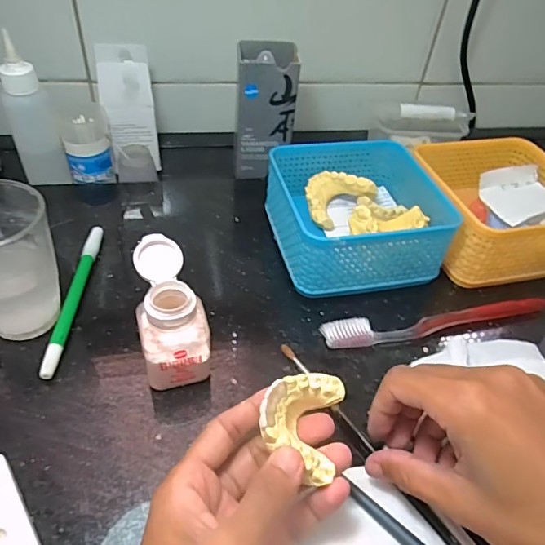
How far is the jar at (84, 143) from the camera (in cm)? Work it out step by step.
Edge pixels: (80, 103), (92, 184)
Real size: about 8.0 cm
Apparent size = sqrt((92 - 80)^2 + (184 - 103)^2) = 82 px
Focal length: about 470 px
Depth = focal length * real size / apparent size = 470 * 8.0 / 82 = 45.9 cm
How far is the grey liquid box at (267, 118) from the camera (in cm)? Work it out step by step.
Edge pixels: (267, 40), (264, 178)
Real size: about 13.8 cm
Apparent size = sqrt((267 - 264)^2 + (178 - 40)^2) = 138 px
Depth = focal length * real size / apparent size = 470 * 13.8 / 138 = 47.0 cm
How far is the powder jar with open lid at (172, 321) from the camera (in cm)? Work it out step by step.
Edge pixels: (153, 233), (185, 385)
Real size: about 10.0 cm
Apparent size = sqrt((185 - 153)^2 + (385 - 233)^2) = 155 px
Depth = focal length * real size / apparent size = 470 * 10.0 / 155 = 30.3 cm
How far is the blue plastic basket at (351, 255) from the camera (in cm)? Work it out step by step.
Edge pixels: (267, 218), (461, 218)
Real size: about 16.9 cm
Apparent size = 461 - 267 = 194 px
Depth = focal length * real size / apparent size = 470 * 16.9 / 194 = 40.9 cm
